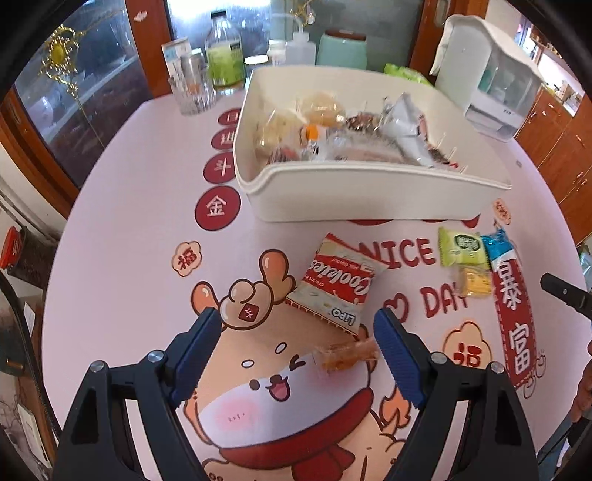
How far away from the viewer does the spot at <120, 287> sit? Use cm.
~19.9 cm

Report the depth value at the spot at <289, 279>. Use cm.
~20.7 cm

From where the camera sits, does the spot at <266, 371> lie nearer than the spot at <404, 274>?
yes

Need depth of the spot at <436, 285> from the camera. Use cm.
~20.4 cm

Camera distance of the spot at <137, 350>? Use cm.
~17.1 cm

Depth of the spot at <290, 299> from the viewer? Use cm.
~19.1 cm

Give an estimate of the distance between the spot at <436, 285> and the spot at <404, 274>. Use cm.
~4.1 cm

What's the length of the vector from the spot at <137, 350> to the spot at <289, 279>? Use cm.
~17.1 cm

